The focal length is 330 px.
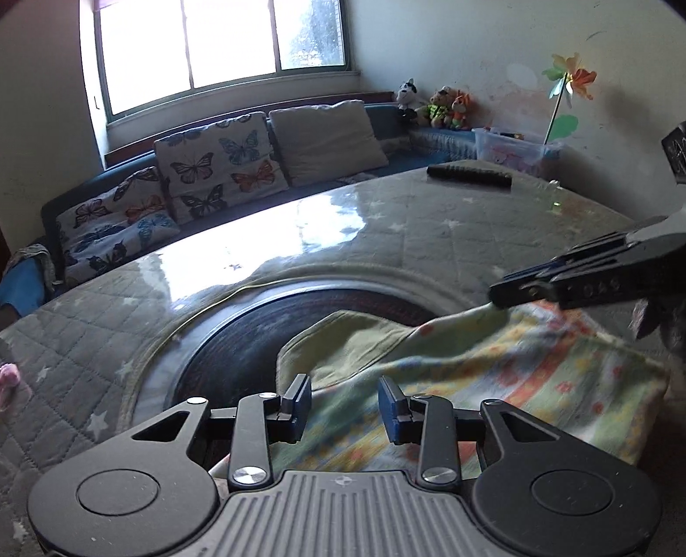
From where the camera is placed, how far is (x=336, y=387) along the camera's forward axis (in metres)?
0.180

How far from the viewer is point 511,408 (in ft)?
0.280

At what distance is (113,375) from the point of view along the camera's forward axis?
0.223 meters

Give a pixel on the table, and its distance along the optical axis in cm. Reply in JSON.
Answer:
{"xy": [430, 232], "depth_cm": 38.0}

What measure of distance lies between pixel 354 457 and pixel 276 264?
0.241m

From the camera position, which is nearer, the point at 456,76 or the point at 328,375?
the point at 328,375

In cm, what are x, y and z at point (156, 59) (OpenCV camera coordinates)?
(-138.3, -167.6, 171.6)

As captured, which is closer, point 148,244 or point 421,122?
point 148,244

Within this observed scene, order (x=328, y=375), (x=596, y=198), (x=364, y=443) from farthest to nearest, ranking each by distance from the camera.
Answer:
1. (x=596, y=198)
2. (x=328, y=375)
3. (x=364, y=443)

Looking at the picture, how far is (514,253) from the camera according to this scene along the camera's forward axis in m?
0.328

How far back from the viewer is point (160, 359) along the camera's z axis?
241 millimetres

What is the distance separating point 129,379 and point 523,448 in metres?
0.277

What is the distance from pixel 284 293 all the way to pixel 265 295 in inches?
0.73

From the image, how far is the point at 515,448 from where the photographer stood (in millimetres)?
61

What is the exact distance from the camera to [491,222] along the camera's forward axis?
399mm

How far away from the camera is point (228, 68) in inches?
80.67

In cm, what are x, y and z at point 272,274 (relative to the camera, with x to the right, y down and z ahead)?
(-7.3, -0.5, 33.3)

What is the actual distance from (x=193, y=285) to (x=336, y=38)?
9.694 feet
